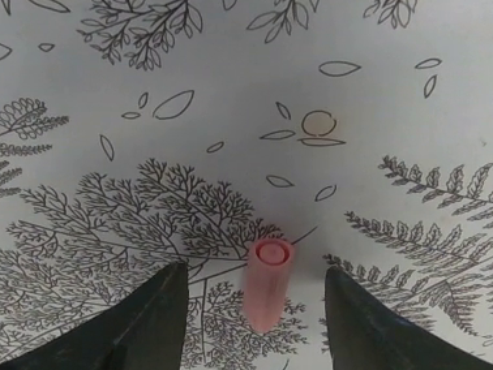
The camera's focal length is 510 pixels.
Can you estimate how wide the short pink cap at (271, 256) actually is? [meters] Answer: Roughly 0.012m.
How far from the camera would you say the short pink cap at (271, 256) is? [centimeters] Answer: Approximately 13.9cm.
